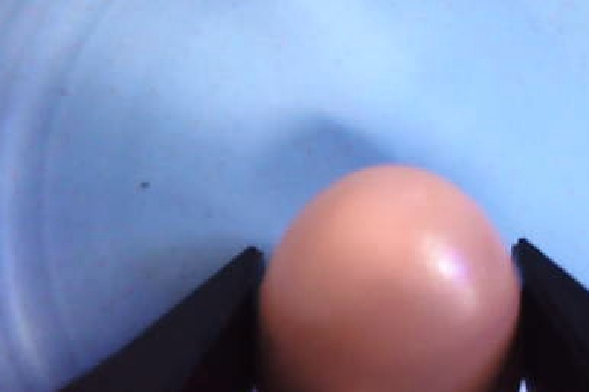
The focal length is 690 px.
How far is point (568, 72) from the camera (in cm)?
18.5
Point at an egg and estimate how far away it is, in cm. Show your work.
Location: (389, 290)
Opposite edges: (260, 314), (518, 314)
Size in pixels = 518 - 260 = 258 px
Real size ≈ 4.0 cm
Distance from the camera = focal length * real size / size in pixels = 690 * 4.0 / 258 = 10.7 cm
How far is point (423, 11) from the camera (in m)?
0.18
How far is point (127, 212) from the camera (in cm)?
14.9
